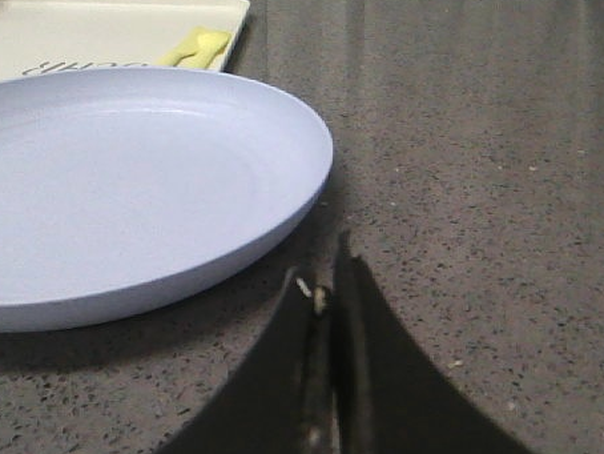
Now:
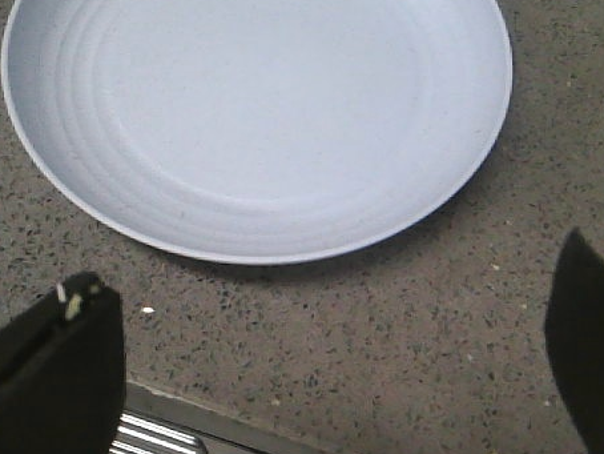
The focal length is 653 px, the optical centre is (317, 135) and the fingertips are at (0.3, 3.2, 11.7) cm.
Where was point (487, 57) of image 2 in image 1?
[317, 156]
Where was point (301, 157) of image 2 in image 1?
[137, 254]
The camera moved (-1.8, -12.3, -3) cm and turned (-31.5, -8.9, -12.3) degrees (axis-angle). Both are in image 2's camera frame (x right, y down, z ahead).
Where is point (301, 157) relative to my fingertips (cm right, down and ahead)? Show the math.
Same point in image 1: (137, 254)
Lens distortion: small
With the camera's turn undone = (137, 254) rotated by (31.5, 8.9, 12.3) degrees = (254, -147)
Parallax in y = -147 - 157 = -304 px
Pixels from centre = -147 - 135 = -282 px
Depth = (focal length * move down - pixels from centre * move ahead) / parallax = (653 * (-12.3) - (-282) * (-3)) / (-304) = (-8031.9 - 846) / (-304) = -8877.9 / (-304) = 29.2 cm
Right of the camera = (x - centre x) * depth / focal length = (301 - 317) * 29.2 / 653 = -0.7 cm
Down from the camera = (y - centre y) * depth / focal length = (157 - 135) * 29.2 / 653 = 1.0 cm
Offset = (right, down, depth) - fingertips = (-0.7, 1.0, 29.2) - (0.3, 3.2, 11.7) = (-1.0, -2.2, 17.5) cm
Would the fingertips close on that exact spot? no
